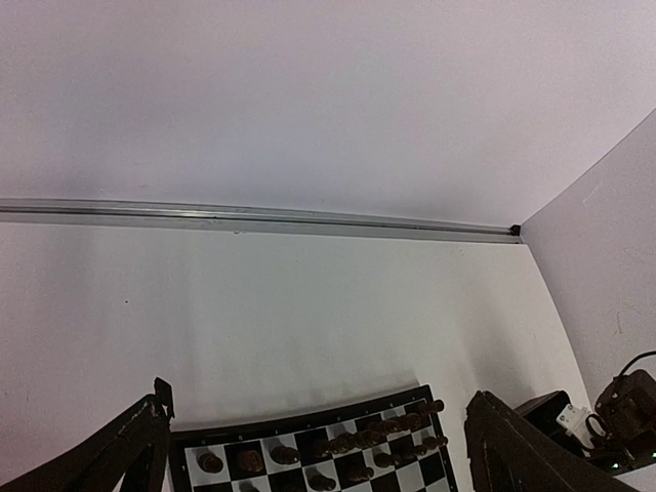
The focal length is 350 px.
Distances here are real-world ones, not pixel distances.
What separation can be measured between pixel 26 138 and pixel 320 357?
0.370 m

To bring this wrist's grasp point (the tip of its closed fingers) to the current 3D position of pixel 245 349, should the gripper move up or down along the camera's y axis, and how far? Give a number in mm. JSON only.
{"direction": "down", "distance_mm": 51}

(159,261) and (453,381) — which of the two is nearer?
(159,261)

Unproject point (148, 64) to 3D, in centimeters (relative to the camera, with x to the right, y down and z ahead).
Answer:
(-13.7, -14.2, 23.4)

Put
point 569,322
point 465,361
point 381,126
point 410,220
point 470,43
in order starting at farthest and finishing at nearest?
point 569,322, point 410,220, point 465,361, point 381,126, point 470,43

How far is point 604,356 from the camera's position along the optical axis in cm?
51.3

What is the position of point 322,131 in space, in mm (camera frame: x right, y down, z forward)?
(5, -113, 354)

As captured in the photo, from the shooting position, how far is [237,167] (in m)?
0.369

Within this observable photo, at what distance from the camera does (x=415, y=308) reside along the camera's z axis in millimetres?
437

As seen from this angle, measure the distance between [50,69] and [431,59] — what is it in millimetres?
343

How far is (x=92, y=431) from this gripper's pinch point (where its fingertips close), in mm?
244

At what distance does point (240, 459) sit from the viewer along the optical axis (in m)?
0.241

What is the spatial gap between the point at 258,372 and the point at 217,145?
0.226 m

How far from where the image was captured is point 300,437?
27.5 centimetres

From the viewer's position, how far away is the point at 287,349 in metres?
0.335

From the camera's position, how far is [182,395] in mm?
268

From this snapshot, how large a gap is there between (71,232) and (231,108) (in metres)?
0.207

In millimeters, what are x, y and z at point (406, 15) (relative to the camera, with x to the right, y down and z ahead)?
(76, -192, 250)

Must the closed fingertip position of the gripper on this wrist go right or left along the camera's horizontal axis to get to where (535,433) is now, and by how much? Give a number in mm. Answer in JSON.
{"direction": "right", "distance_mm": 54}

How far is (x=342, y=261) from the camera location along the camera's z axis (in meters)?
0.428

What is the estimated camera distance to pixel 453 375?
401 mm

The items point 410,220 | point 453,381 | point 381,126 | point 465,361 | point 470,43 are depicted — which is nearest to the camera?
point 470,43

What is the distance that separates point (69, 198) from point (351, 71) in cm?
33.3

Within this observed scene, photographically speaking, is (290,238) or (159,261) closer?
(159,261)

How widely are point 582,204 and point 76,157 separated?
85.2 cm

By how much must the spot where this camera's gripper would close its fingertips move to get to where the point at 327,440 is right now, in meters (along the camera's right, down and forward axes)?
(0.009, 0.126, 0.184)

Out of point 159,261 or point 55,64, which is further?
point 159,261
